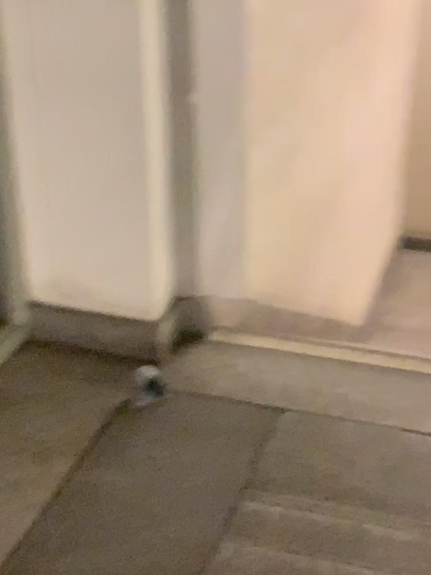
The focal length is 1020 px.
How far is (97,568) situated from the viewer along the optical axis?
1897 millimetres

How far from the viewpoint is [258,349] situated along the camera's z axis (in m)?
2.56

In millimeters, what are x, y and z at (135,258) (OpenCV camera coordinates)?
(-197, -70, 2513)

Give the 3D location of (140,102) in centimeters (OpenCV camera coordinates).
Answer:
(-17, -42, 232)

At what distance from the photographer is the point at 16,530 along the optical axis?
198cm

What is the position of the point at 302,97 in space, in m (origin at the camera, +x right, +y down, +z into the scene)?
(0.24, -0.53, 2.84)

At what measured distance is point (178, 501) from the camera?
6.78 feet

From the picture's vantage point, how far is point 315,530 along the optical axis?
198cm

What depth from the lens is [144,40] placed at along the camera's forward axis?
7.44 ft

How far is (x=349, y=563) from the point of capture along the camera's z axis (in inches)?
74.7

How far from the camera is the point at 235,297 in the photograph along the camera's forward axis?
3.00 m

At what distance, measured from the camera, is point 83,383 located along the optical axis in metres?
2.47
